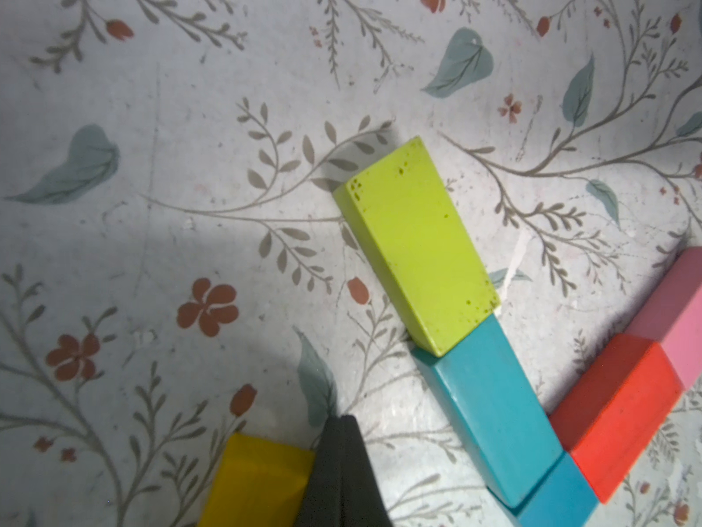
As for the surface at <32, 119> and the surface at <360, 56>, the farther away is the surface at <360, 56>.
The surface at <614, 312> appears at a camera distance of 0.14 metres.
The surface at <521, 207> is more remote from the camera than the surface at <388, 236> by 0.03 metres.
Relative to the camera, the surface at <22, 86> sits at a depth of 0.07 metres.
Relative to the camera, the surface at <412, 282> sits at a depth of 0.09 metres.
